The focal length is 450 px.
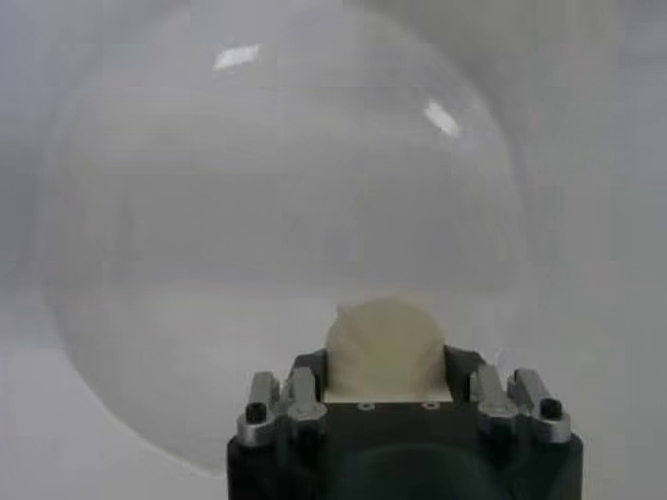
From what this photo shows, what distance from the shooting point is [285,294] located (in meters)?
0.31

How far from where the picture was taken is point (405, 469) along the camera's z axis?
0.13 meters

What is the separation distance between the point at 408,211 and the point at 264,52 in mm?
143

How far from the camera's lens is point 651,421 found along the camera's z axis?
0.38 m

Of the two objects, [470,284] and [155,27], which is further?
[470,284]

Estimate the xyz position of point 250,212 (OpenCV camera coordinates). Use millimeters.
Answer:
(-55, -25, 304)

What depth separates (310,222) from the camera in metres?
0.31

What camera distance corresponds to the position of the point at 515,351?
35.0 centimetres

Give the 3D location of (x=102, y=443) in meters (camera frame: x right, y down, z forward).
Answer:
(-0.150, 0.127, 0.300)

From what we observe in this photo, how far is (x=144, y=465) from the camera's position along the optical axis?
0.31m

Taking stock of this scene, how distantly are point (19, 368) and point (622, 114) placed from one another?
483 millimetres

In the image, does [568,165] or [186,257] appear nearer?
[186,257]

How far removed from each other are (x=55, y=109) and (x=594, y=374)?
0.45 meters

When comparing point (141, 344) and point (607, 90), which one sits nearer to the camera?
point (141, 344)

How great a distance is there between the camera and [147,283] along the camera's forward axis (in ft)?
0.96

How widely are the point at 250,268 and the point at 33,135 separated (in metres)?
0.15

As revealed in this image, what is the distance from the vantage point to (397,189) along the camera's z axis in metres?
0.32

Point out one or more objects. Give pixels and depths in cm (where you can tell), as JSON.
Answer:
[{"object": "bun", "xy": [385, 348]}, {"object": "empty plate", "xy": [203, 245], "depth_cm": 29.9}]
